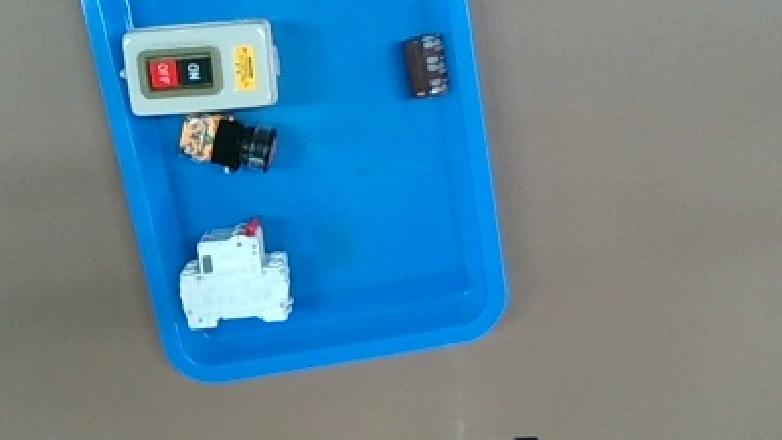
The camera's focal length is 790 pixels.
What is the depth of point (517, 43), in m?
0.57
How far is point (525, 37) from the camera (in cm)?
57.4
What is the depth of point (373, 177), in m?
0.60
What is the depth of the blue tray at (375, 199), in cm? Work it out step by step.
Actual size ≈ 26.1 cm
Edge pixels: (122, 171), (481, 105)
Size in the image = √((481 - 122)² + (171 - 105)²) = 365 px
Depth = focal length · actual size / size in the image = 790 · 26.1 / 365 = 56.5 cm
